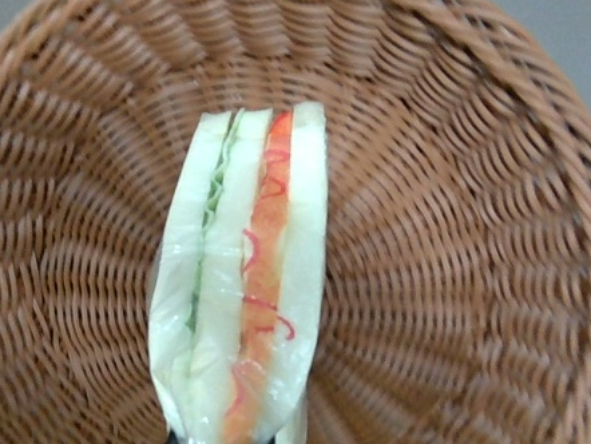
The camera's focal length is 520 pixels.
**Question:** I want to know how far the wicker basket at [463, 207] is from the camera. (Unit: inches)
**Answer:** 9.5in

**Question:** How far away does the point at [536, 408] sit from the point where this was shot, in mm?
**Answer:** 217mm

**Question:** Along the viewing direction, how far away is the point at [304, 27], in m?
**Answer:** 0.218m

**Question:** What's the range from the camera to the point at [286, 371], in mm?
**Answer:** 138mm

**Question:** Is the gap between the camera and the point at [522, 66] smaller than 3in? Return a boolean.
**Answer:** False

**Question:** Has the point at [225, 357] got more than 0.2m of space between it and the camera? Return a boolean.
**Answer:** False

